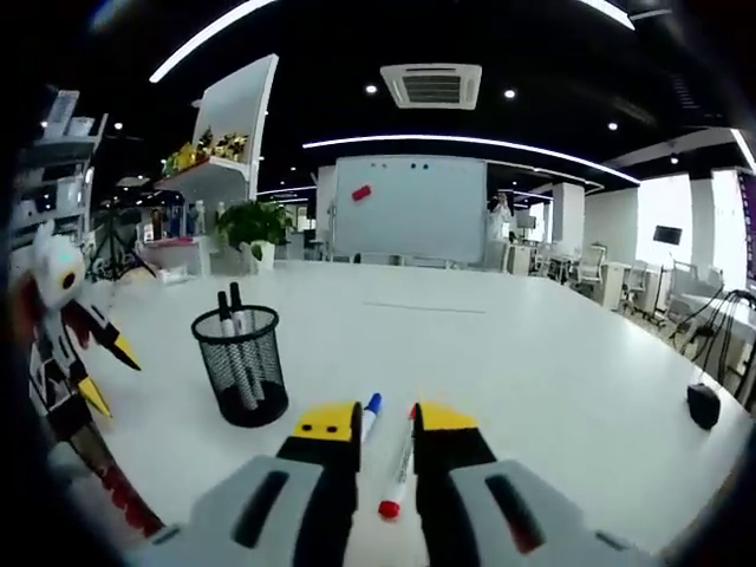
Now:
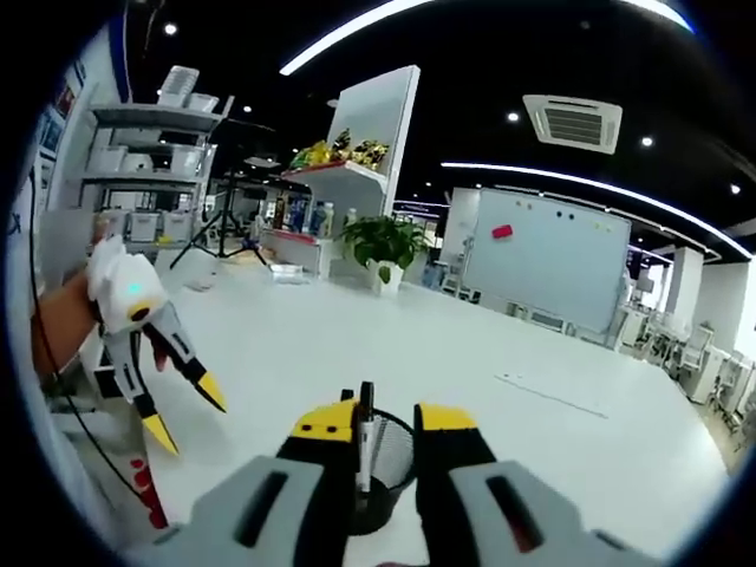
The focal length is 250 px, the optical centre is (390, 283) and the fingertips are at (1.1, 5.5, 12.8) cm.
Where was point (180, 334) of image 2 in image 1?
[96, 307]
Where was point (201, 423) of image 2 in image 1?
[128, 392]
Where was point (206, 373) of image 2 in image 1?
[119, 335]
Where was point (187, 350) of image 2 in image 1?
[103, 317]
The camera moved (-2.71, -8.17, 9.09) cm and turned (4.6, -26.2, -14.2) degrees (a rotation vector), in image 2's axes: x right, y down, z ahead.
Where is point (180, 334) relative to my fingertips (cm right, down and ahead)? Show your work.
In image 1: (96, 307)
Lens distortion: too large to triangulate
Estimated depth ≈ 18.8 cm
Right of the camera ≈ -22.2 cm
Down from the camera ≈ 5.4 cm
From the fingertips = (right, down, depth) − fingertips = (-22.2, 5.4, 18.8) − (1.1, 5.5, 12.8) = (-23.3, -0.1, 6.0) cm
Between the fingers? no
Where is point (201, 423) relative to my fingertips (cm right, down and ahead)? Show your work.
In image 1: (128, 392)
Lens distortion: too large to triangulate
Estimated depth ≈ 19.3 cm
Right of the camera ≈ -22.2 cm
Down from the camera ≈ 16.4 cm
From the fingertips = (right, down, depth) − fingertips = (-22.2, 16.4, 19.3) − (1.1, 5.5, 12.8) = (-23.3, 10.9, 6.5) cm
Between the fingers? no
